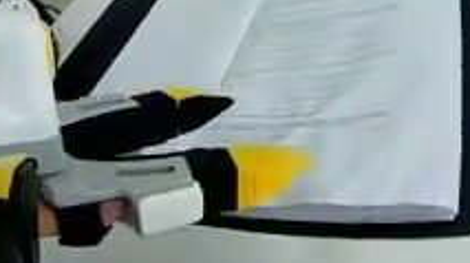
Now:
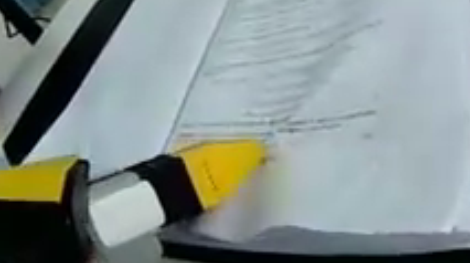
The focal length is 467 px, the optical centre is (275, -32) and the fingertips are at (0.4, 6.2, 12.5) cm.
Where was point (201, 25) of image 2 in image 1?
[228, 34]
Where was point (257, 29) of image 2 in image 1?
[281, 43]
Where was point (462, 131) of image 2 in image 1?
[448, 135]
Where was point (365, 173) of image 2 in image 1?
[374, 160]
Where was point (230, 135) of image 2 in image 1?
[258, 125]
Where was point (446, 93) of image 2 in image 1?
[438, 107]
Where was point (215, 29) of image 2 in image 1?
[242, 39]
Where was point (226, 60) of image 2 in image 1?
[253, 66]
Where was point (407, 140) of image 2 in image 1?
[409, 139]
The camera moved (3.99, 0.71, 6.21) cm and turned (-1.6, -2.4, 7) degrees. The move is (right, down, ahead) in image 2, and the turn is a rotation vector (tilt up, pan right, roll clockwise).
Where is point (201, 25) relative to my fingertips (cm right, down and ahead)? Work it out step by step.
Same point in image 1: (228, 34)
Lens distortion: small
With the camera's turn undone = (228, 34) rotated by (1.6, 2.4, -7) degrees = (255, 25)
Shift in x = 255 - 201 = 54 px
Pixels from centre = 255 - 275 = -20 px
Depth = (focal length · move right - pixels from centre · move ahead) / shift = (467 · 3.99 - (-20) · 6.21) / 54 = (1863.33 - (-124.2)) / 54 = 1987.53 / 54 = 36.8 cm
Right of the camera = (x - centre x) · depth / focal length = (201 - 275) · 36.8 / 467 = -5.8 cm
Down from the camera = (y - centre y) · depth / focal length = (25 - (-32)) · 36.8 / 467 = 4.5 cm
From the fingertips = (right, down, depth) - fingertips = (-5.8, 4.5, 36.8) - (0.4, 6.2, 12.5) = (-6.2, -1.7, 24.3) cm
Would the fingertips close on that exact spot? no
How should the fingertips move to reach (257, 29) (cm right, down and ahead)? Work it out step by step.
Same point in image 1: (281, 43)
Lens distortion: small
With the camera's turn undone = (281, 43) rotated by (1.6, 2.4, -7) degrees = (309, 27)
Shift in x = 309 - 257 = 52 px
Pixels from centre = 309 - 275 = 34 px
Depth = (focal length · move right - pixels from centre · move ahead) / shift = (467 · 3.99 - 34 · 6.21) / 52 = (1863.33 - 211.14) / 52 = 1652.19 / 52 = 31.8 cm
Right of the camera = (x - centre x) · depth / focal length = (257 - 275) · 31.8 / 467 = -1.2 cm
Down from the camera = (y - centre y) · depth / focal length = (29 - (-32)) · 31.8 / 467 = 4.2 cm
From the fingertips = (right, down, depth) - fingertips = (-1.2, 4.2, 31.8) - (0.4, 6.2, 12.5) = (-1.6, -2.0, 19.3) cm
Would the fingertips close on that exact spot? no
